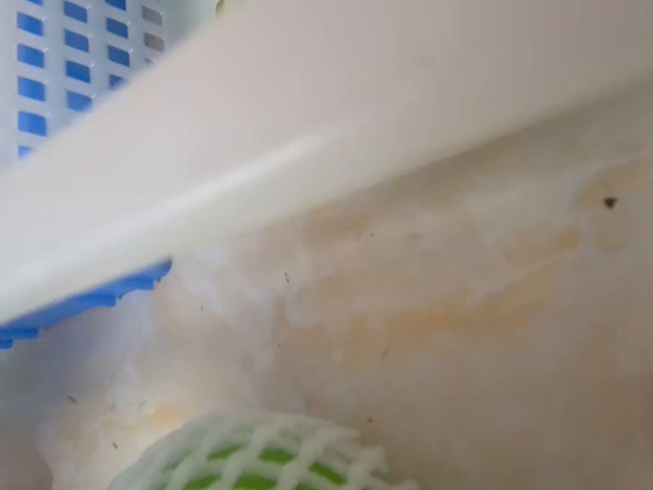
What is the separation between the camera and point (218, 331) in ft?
0.520

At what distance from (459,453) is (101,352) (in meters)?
0.141

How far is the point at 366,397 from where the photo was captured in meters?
0.133

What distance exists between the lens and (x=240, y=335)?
0.507ft

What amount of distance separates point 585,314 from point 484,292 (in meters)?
0.020

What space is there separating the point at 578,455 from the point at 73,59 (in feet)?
0.533

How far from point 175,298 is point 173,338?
14 millimetres

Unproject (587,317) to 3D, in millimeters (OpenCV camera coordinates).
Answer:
(55, 15, 116)

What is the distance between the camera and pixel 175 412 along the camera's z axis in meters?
0.161

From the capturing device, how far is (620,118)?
12.0 cm

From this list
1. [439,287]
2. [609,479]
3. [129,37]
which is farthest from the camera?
[129,37]

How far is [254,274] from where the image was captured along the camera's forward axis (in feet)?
0.512

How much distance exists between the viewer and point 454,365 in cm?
12.5

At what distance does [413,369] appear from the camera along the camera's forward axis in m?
0.129

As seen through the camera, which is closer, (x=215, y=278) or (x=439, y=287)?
(x=439, y=287)

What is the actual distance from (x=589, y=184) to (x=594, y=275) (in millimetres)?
19

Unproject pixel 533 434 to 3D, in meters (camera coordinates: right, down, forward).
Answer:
(0.045, 0.040, 0.116)

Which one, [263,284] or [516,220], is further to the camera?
[263,284]

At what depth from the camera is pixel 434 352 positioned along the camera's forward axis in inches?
5.02

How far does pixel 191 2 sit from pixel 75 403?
6.32 inches

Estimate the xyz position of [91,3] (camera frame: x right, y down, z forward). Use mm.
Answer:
(-77, -73, 145)

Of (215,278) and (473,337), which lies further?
(215,278)

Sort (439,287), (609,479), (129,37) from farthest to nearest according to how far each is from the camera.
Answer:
(129,37) → (439,287) → (609,479)
